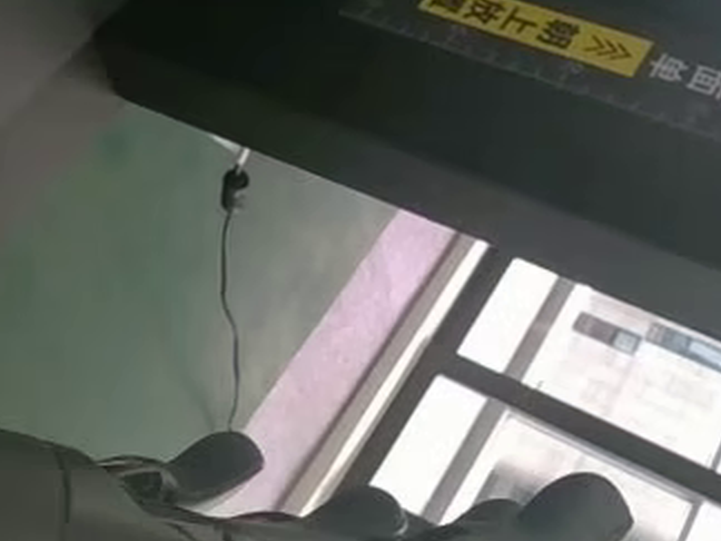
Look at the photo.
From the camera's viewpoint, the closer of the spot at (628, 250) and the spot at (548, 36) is the spot at (628, 250).
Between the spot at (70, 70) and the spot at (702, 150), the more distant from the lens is the spot at (70, 70).
